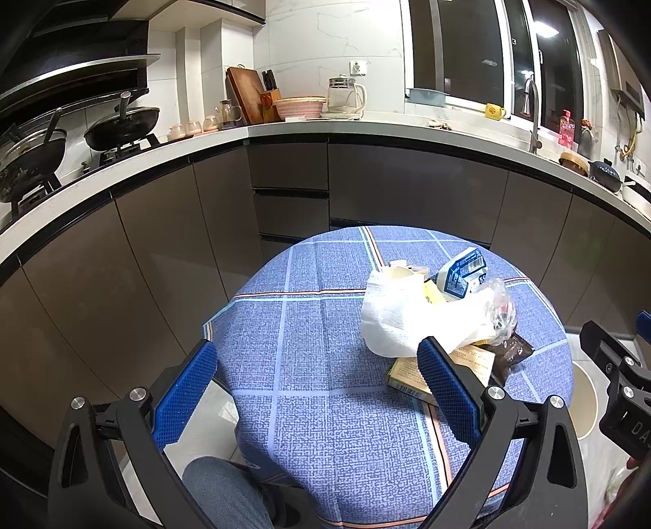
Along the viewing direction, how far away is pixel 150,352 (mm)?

Somewhere near 636mm.

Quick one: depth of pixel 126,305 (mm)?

That's 543mm.

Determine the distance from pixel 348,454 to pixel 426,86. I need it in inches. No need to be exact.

I get 65in.

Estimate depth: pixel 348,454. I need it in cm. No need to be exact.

19cm, roughly.

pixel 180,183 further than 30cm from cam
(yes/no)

Yes.

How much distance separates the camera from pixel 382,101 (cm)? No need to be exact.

Roughly 112cm.

